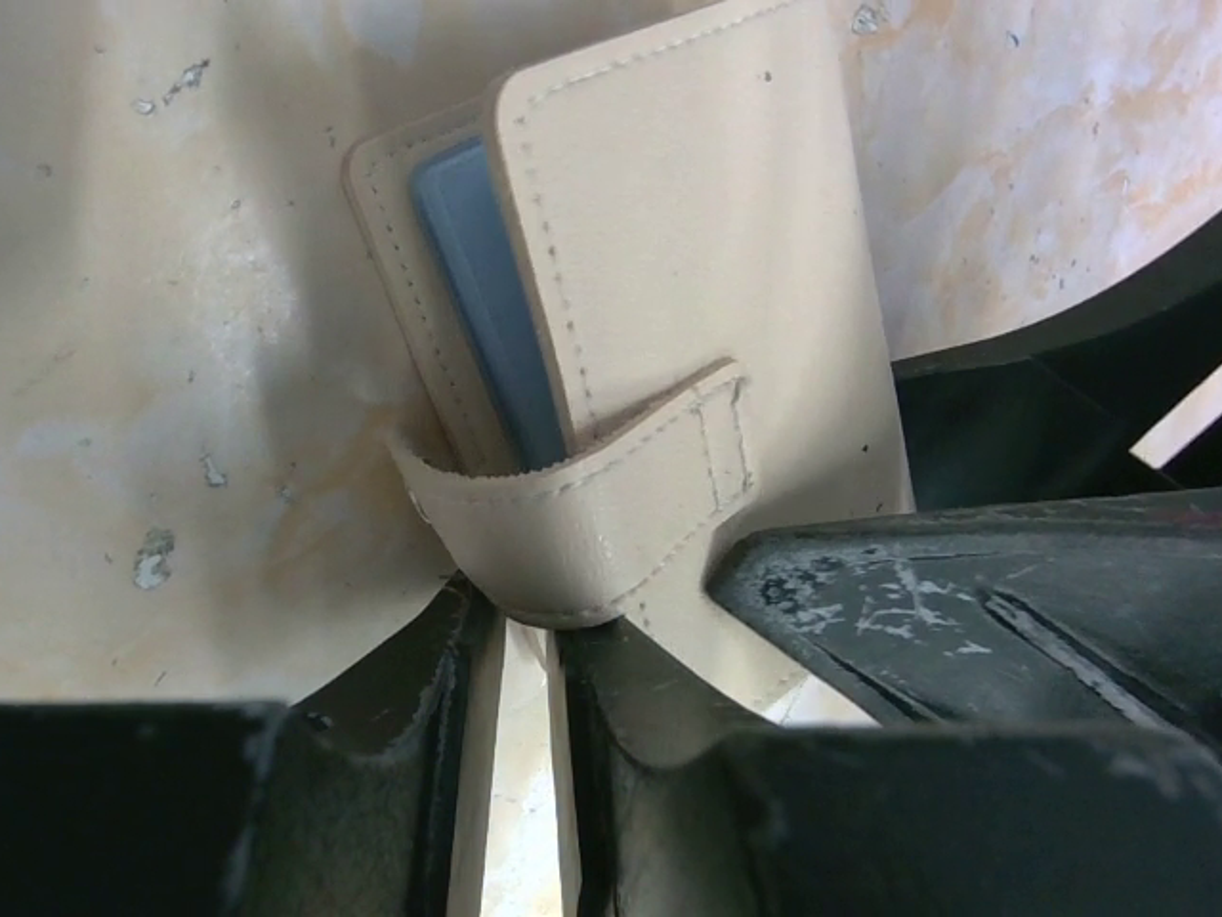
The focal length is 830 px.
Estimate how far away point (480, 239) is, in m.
0.116
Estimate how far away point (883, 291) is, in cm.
19.0
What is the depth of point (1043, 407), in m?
0.154
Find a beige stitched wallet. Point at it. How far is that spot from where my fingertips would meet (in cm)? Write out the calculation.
Where the fingertips would meet: pixel (515, 566), depth ≈ 14.9 cm
Beige stitched wallet: pixel (667, 138), depth ≈ 10.1 cm
Forward = object depth - fingertip depth = 10.1 - 14.9 = -4.8 cm
Right of the fingertips ≈ 1.9 cm
Down from the fingertips ≈ -5.9 cm
Total distance = sqrt(forward^2 + right^2 + down^2) = sqrt((-4.8)^2 + 1.9^2 + (-5.9)^2) = 7.8 cm
